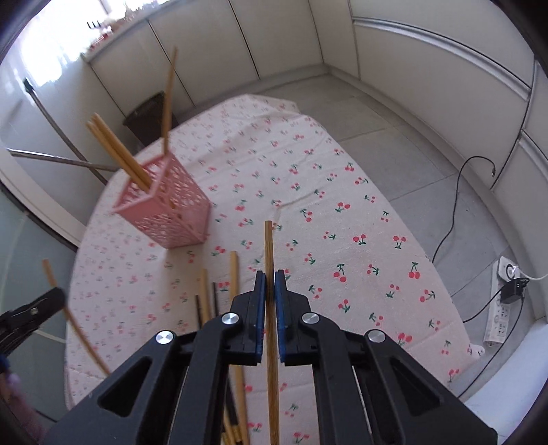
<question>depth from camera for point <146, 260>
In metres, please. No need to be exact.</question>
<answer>0.27 m</answer>
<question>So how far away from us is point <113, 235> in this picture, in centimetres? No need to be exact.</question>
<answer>33 cm</answer>
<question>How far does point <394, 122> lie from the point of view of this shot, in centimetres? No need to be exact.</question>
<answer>65 cm</answer>
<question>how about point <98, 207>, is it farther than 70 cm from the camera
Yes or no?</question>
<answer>no</answer>
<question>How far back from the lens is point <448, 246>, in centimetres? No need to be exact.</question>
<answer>38 cm</answer>
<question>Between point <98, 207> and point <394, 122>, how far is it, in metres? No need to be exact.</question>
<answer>1.03 m</answer>
